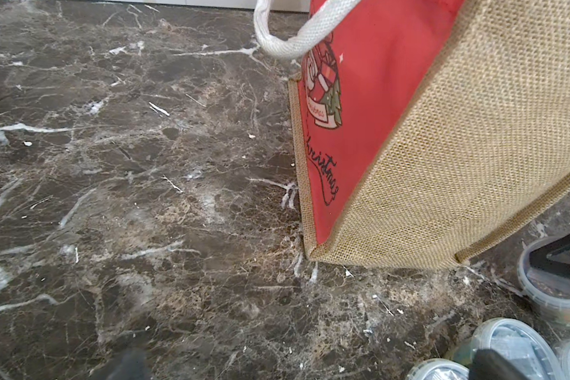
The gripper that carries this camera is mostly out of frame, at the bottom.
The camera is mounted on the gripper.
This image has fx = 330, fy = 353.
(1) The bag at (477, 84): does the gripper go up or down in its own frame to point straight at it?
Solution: Up.
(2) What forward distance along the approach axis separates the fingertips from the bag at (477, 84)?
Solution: 12.2 centimetres.
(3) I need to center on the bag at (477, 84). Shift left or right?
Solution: Right.
